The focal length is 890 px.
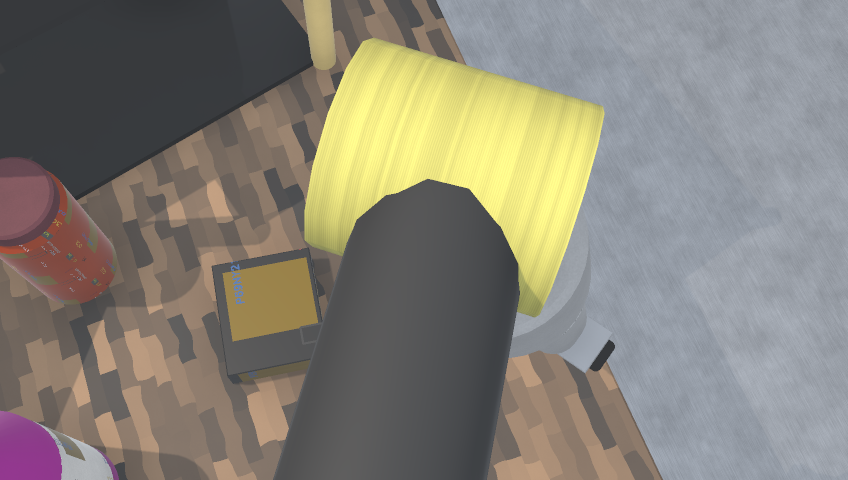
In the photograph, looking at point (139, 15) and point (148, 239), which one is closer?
point (148, 239)

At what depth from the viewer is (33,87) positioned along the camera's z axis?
71.7 centimetres

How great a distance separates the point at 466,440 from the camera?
0.652ft

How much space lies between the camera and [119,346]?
0.65m

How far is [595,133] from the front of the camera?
232 mm

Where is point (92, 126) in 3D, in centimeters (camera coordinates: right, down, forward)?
(-26.5, -9.1, 70.7)

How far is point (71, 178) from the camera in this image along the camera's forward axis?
0.69 meters

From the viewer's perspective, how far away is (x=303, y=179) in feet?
2.31

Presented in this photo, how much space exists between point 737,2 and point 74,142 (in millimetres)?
1303

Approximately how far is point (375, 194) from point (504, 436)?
1.457 feet

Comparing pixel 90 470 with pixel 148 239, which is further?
pixel 148 239

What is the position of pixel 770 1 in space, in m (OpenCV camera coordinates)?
(0.636, -0.438, 1.626)

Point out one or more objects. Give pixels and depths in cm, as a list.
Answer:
- box (267, 314): 63.8 cm

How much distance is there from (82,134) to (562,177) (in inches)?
22.57

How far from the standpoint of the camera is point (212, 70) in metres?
0.73

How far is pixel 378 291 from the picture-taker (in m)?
0.21

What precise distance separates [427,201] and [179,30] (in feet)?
1.91

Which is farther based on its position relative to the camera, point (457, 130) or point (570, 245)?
point (570, 245)
